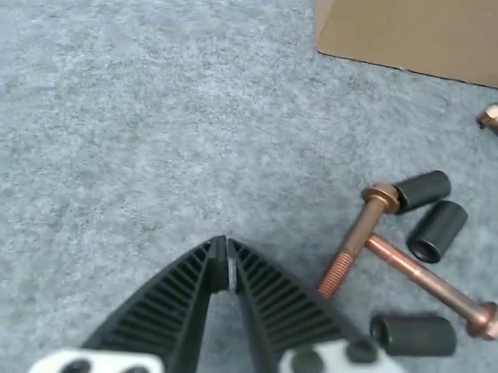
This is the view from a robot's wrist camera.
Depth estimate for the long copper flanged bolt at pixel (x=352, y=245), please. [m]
0.181 m
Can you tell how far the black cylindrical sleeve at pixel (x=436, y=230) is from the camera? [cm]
18.7 cm
